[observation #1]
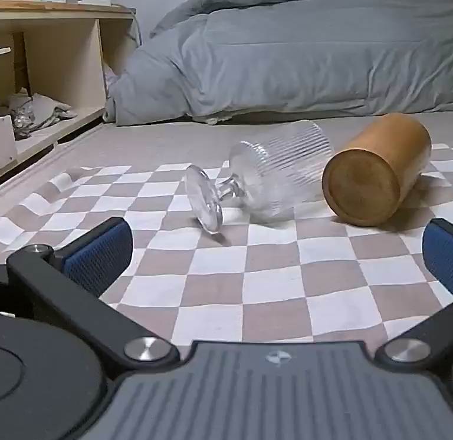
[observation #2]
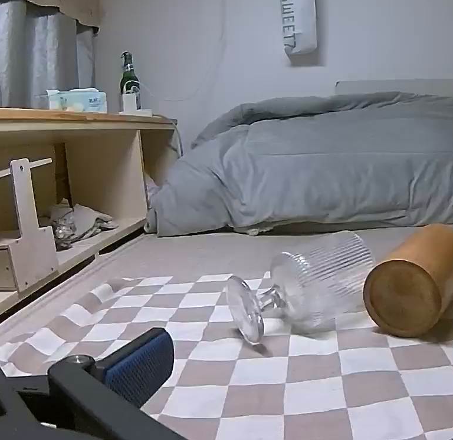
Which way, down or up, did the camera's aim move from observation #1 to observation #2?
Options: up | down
up
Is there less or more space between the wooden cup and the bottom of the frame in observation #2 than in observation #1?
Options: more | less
less
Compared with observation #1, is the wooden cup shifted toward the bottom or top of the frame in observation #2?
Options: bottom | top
bottom
